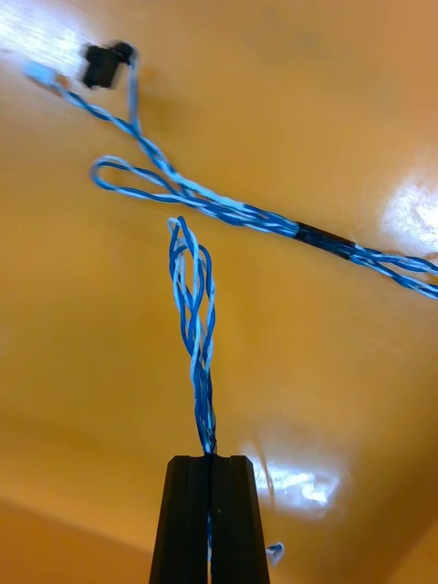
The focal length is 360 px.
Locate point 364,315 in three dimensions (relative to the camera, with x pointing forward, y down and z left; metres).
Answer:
(0.127, 0.008, -0.054)

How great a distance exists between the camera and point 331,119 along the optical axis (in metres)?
0.109

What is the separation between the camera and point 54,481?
15.2 centimetres

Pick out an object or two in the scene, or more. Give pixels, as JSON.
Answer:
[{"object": "twisted cable", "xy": [195, 310]}]

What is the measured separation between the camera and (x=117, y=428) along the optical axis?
5.65 inches

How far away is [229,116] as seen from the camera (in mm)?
109

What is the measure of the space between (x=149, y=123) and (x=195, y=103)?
0.015 meters

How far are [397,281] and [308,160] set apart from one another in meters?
0.051

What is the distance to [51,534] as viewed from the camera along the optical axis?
154 mm

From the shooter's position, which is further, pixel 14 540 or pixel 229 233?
pixel 14 540

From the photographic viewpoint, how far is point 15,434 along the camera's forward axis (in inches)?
5.73

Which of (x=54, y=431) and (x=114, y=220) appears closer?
(x=114, y=220)

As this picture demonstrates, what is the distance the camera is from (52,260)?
124 millimetres

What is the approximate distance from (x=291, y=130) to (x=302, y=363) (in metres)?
0.080

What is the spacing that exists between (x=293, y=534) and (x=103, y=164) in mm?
170

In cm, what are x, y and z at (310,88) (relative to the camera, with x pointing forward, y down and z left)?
(10.7, -6.1, -3.0)

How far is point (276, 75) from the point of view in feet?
0.347

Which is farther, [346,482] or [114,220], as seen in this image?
[346,482]
